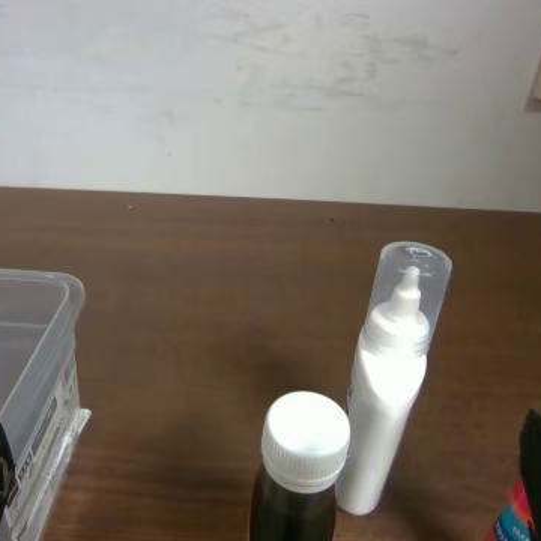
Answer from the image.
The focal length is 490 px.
Input: Looking at this image, is the spray bottle at x=392, y=374 placed to the right or the left of the dark bottle at x=304, y=466?
Output: Right.
Input: On screen, must the dark bottle at x=304, y=466 move down or up to reach the spray bottle at x=392, y=374?
Output: Up.
